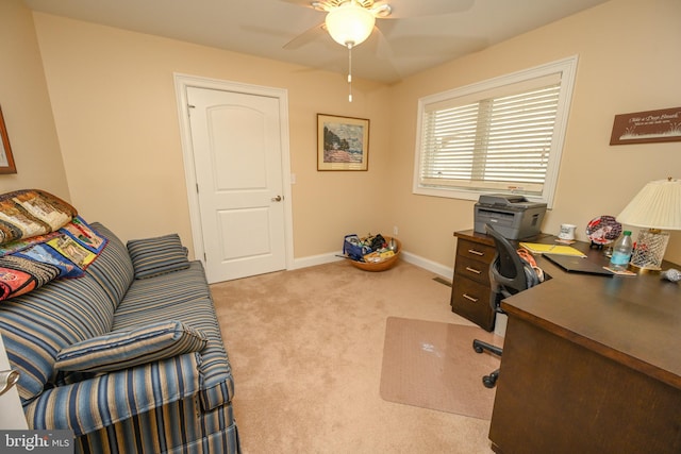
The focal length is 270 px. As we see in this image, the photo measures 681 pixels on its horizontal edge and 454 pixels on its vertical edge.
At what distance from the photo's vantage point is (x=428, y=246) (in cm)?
330

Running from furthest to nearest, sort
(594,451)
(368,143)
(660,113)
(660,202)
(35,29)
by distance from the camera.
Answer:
(368,143) > (35,29) > (660,113) > (660,202) > (594,451)

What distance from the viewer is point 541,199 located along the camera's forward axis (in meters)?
2.26

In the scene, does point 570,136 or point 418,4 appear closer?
point 418,4

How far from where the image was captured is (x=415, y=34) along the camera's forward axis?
220 cm

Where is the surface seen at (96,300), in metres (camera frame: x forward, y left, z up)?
(1.33, 1.21, -0.36)

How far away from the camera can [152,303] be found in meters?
1.64

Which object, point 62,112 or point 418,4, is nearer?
point 418,4

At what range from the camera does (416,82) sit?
319 cm

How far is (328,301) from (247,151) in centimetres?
177

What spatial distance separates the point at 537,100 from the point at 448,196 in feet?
3.68

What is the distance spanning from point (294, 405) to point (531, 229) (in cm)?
209

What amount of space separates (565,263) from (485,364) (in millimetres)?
807

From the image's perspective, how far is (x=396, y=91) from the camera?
11.4 feet

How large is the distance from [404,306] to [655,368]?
1812mm

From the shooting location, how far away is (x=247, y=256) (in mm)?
3086

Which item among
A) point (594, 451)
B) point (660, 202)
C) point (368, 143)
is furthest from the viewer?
point (368, 143)

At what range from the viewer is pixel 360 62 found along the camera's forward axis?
2.79m

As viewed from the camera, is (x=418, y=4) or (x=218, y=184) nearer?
(x=418, y=4)

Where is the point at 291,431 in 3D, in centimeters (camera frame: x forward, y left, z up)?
(133, 24, -101)

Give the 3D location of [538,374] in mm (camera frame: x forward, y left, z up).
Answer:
(1011, -748, -557)

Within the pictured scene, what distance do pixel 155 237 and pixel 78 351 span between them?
1.71 metres

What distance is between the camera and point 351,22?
1.33 meters
